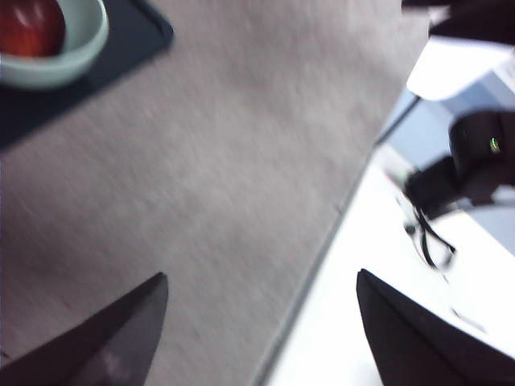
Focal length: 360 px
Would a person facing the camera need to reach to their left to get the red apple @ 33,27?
no
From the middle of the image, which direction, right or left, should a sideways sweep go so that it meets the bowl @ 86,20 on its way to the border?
left
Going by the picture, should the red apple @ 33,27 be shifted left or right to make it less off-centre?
right
